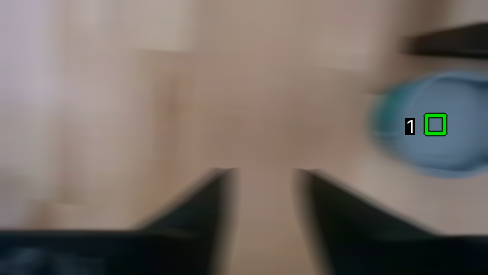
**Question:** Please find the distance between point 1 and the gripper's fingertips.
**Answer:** About 12.3cm

